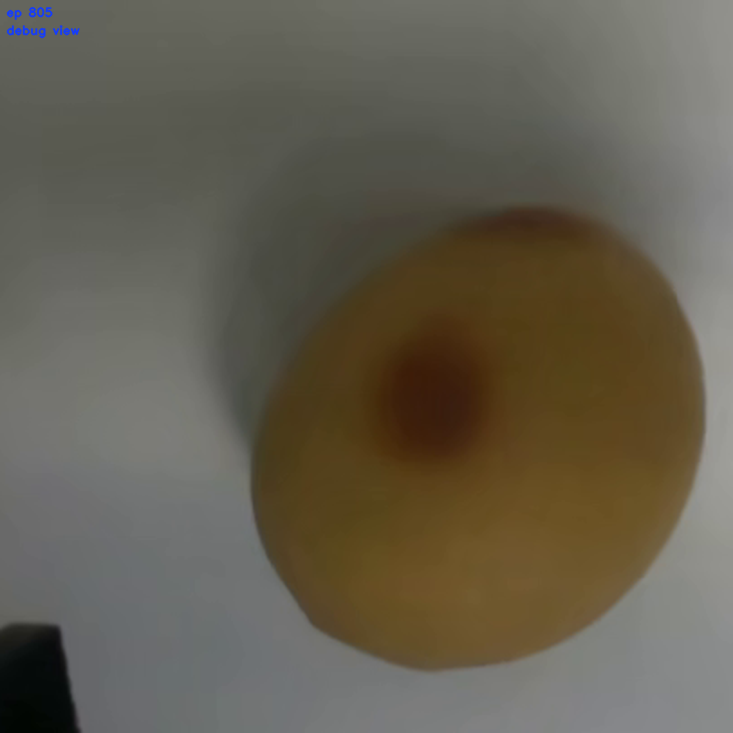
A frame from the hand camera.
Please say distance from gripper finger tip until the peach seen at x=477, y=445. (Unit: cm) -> 3
